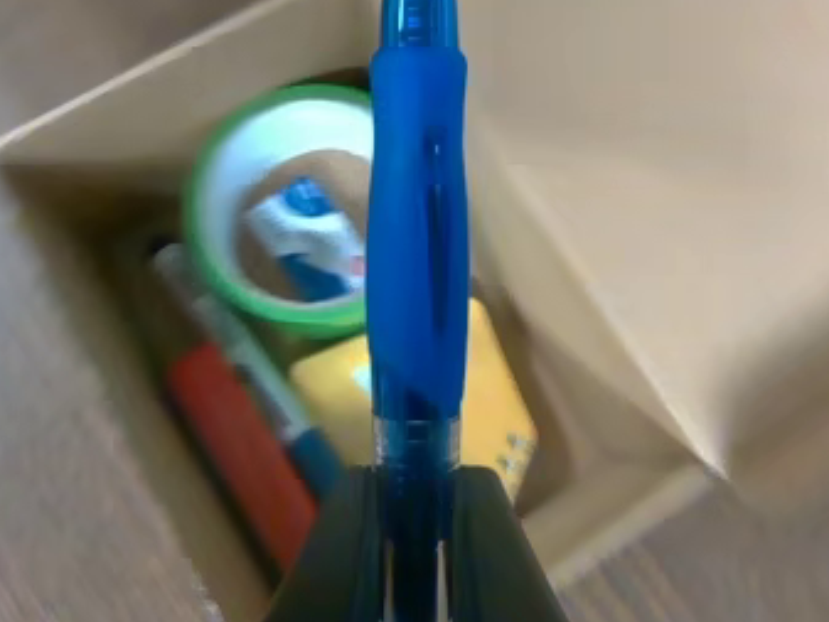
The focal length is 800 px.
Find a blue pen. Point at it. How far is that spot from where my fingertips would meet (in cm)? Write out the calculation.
Where the fingertips would meet: at (419, 504), depth ≈ 9.5 cm
Blue pen: at (419, 261), depth ≈ 8.8 cm
Ahead = object depth - fingertip depth = 8.8 - 9.5 = -0.7 cm
Right of the fingertips ≈ 0.0 cm
Down from the fingertips ≈ -2.9 cm
Straight-line distance = sqrt(ahead^2 + right^2 + down^2) = sqrt((-0.7)^2 + 0.0^2 + (-2.9)^2) = 3.0 cm
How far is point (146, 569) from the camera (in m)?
0.298
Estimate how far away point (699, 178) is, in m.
0.228
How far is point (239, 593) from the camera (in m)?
0.232
